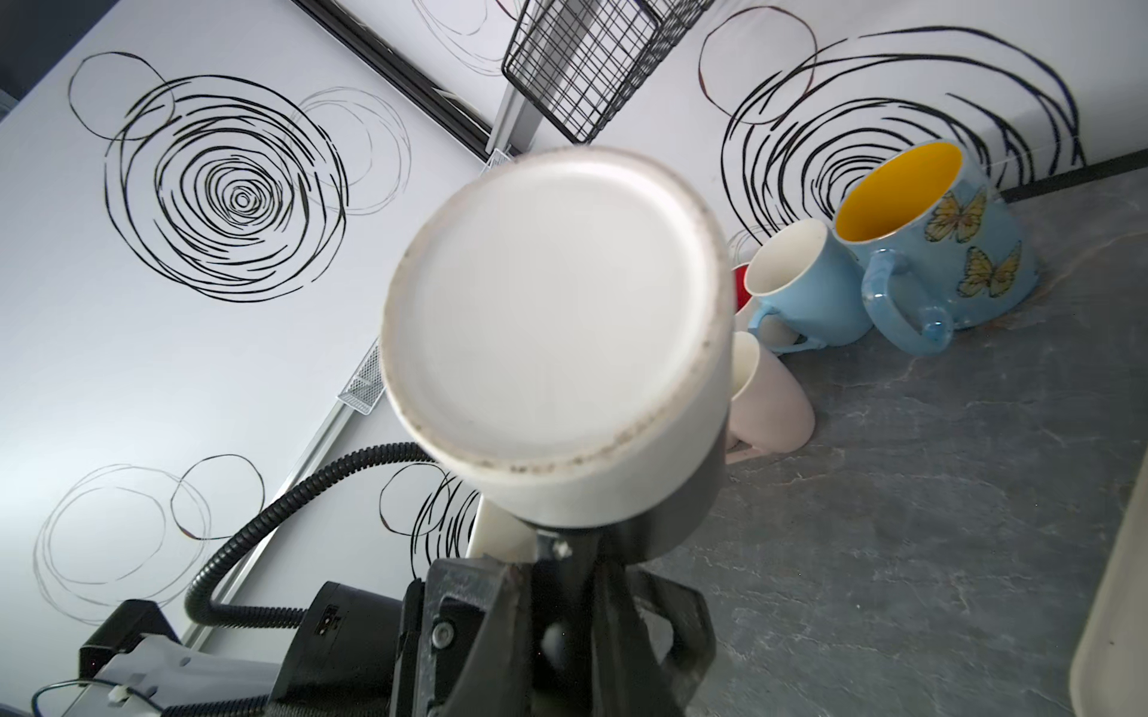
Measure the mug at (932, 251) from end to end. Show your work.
Actual span: about 13.3 cm
Endpoints: (880, 166), (976, 323)
Span in pixels = sqrt((976 - 880)^2 + (323 - 166)^2) = 184 px
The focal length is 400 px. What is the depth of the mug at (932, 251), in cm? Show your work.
Distance = focal length * actual span / span in pixels = 400 * 13.3 / 184 = 28.9 cm
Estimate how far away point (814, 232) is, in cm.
37.3
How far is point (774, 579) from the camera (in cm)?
33.6
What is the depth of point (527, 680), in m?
0.060
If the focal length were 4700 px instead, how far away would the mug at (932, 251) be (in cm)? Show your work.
Distance = focal length * actual span / span in pixels = 4700 * 13.3 / 184 = 339.7 cm
